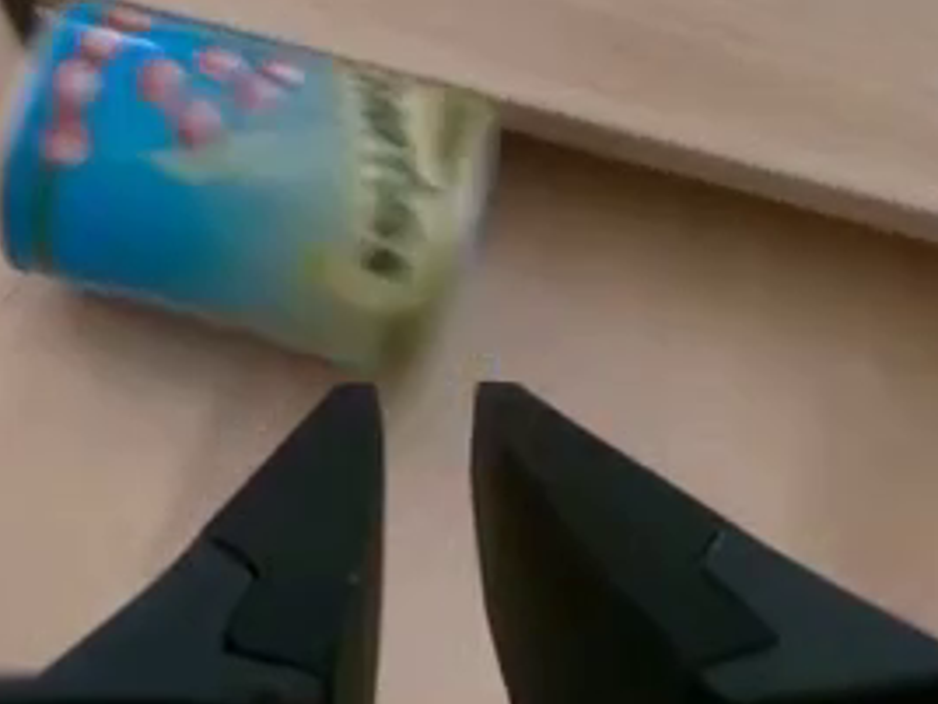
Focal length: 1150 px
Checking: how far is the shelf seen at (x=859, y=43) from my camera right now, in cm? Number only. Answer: 27.8
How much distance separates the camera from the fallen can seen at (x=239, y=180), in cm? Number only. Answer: 23.6
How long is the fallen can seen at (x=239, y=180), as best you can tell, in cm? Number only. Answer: 9.9
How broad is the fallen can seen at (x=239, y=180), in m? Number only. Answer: 0.063
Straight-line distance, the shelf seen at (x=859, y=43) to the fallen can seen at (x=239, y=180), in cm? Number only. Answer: 15.8
